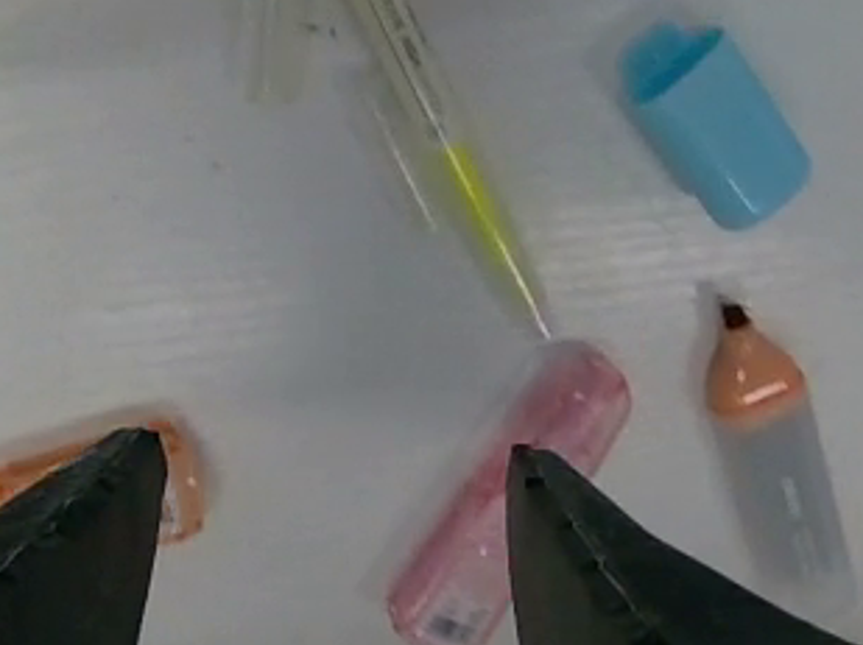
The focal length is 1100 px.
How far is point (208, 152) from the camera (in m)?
0.22
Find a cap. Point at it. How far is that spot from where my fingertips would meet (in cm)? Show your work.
Where the fingertips would meet: at (326, 465), depth ~ 14.9 cm
Cap: at (702, 110), depth ~ 22.1 cm
Ahead = object depth - fingertip depth = 22.1 - 14.9 = 7.2 cm
Right of the fingertips ~ 7.3 cm
Down from the fingertips ~ -6.3 cm
Total distance = sqrt(ahead**2 + right**2 + down**2) = sqrt(7.2**2 + 7.3**2 + (-6.3)**2) = 12.0 cm
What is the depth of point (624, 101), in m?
0.23
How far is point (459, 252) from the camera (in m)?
0.24
